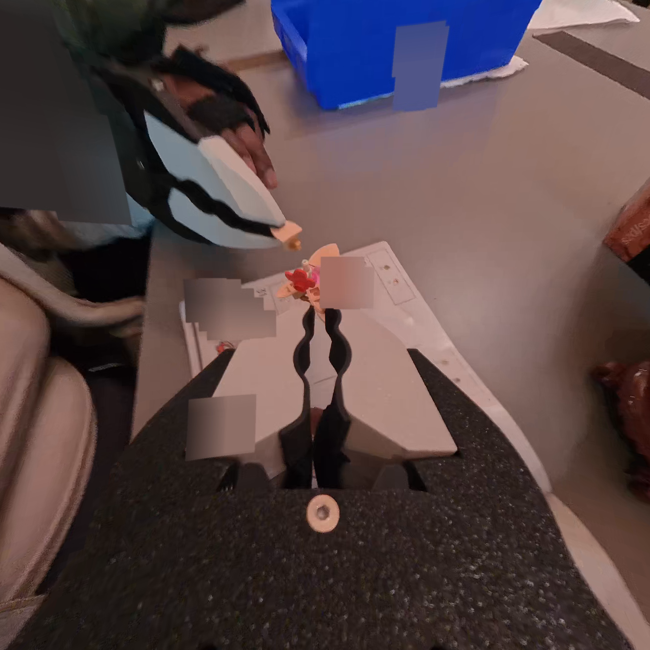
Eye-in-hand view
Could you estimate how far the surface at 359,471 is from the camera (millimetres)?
149 millimetres
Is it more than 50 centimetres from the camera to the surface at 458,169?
nope
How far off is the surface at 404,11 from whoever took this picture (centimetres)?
28.3 centimetres
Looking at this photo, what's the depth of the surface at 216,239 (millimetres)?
178 millimetres
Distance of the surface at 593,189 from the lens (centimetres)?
24.7 centimetres
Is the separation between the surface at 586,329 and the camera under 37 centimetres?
yep
